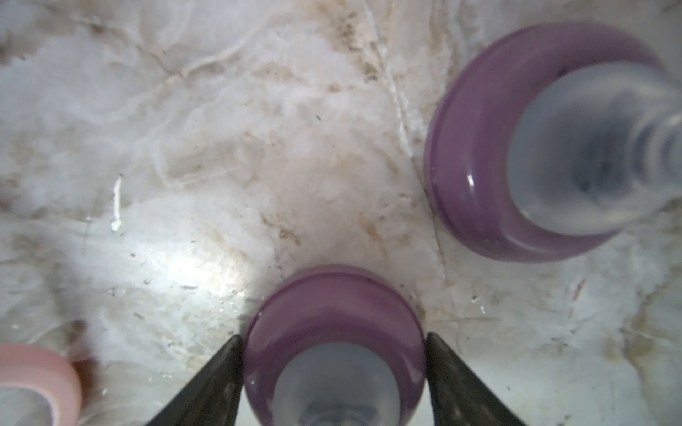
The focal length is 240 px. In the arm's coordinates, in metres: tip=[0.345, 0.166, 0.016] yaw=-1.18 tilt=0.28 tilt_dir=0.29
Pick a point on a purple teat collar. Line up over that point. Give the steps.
Purple teat collar: pixel (332, 295)
Where the gripper would land: (337, 347)
Offset right in the image: about -0.002 m
Offset up in the image: about 0.028 m
Image right, in the arm's axes = (cos(yaw), sin(yaw)) = (cos(-1.18), sin(-1.18)) = (0.381, -0.925)
Image up, in the arm's axes = (-sin(yaw), cos(yaw)) = (0.925, 0.381)
Move = offset right * image right + offset up * image up = -0.002 * (0.381, -0.925) + 0.028 * (0.925, 0.381) = (0.025, 0.013) m
New position = tip + move = (0.345, 0.166) + (0.025, 0.013) = (0.370, 0.179) m
Distance to move = sqrt(0.025^2 + 0.013^2) = 0.028 m
Lined up already (within 0.02 m)? 0.028 >= 0.02, so no
